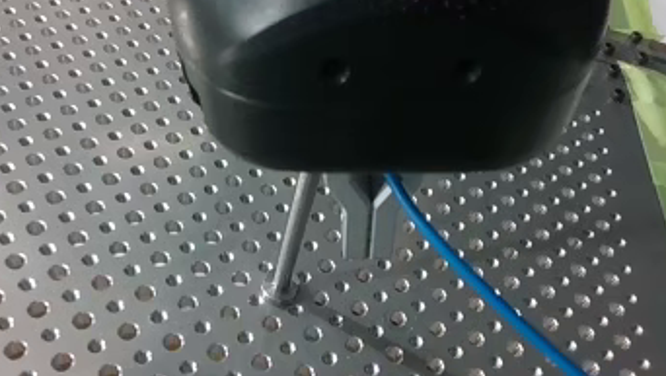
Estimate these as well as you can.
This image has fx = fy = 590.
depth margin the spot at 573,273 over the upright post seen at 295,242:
8 cm
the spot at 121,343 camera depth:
25 cm
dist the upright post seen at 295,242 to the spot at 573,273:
17 cm
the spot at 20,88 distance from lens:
34 cm
